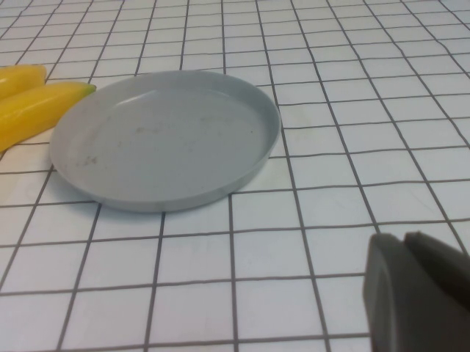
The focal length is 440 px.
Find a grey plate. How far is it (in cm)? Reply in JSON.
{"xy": [165, 136], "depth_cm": 39.5}
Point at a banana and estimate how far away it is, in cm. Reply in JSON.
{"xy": [44, 108], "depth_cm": 39.3}
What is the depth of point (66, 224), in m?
0.321
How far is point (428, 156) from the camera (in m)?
0.356
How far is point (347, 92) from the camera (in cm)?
44.0
